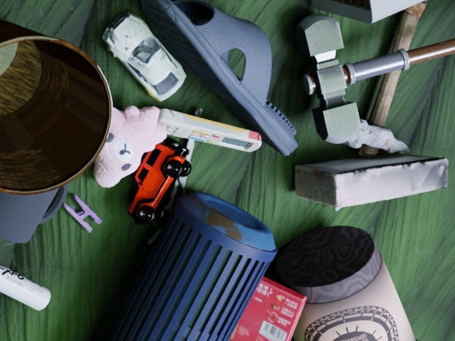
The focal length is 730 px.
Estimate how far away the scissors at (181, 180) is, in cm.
84.6
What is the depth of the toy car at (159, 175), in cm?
81.4
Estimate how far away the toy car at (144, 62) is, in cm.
77.4
